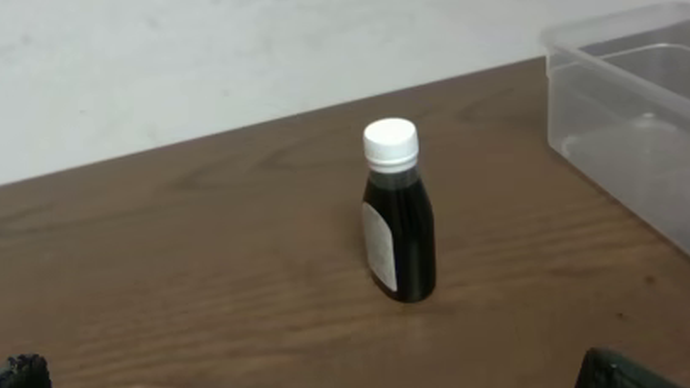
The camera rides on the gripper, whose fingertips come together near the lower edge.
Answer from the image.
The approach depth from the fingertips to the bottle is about 20.5 centimeters.
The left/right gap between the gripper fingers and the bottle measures 5.4 centimeters right.
